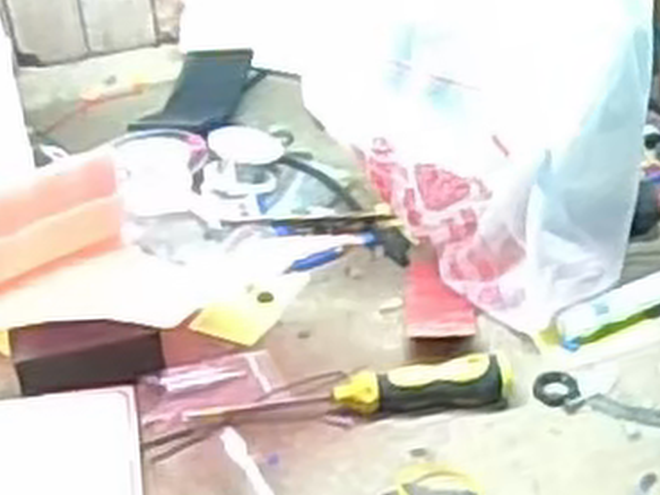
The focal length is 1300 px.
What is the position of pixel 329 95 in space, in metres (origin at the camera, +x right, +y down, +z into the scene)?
(0.000, -0.080, 0.694)

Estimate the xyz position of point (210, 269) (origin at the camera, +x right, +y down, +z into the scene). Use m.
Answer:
(-0.067, 0.013, 0.749)

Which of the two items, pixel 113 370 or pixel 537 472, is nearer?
pixel 537 472

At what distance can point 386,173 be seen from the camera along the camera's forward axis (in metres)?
0.693

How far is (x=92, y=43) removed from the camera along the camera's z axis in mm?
989

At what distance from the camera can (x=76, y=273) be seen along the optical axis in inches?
29.32

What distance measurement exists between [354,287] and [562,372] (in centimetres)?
13.5

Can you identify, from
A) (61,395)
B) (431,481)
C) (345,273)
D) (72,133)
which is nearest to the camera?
(431,481)

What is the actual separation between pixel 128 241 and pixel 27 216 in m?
0.070

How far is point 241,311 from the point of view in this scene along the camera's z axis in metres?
0.719

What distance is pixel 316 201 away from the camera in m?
0.794

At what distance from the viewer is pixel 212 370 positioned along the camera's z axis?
0.677 metres

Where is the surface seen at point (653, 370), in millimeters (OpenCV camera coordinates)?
(166, 64, 659)

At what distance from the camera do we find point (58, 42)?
97.7cm

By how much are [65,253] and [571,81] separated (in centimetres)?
29.0

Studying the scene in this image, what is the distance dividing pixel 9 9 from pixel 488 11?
41.4 cm

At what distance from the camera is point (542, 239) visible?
26.31 inches

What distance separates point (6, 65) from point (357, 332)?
0.991 ft

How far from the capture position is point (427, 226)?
2.314 feet

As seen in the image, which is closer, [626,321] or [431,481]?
[431,481]

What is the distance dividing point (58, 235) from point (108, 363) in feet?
0.314

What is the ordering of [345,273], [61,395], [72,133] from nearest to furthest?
[61,395], [345,273], [72,133]

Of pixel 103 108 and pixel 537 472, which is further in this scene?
pixel 103 108
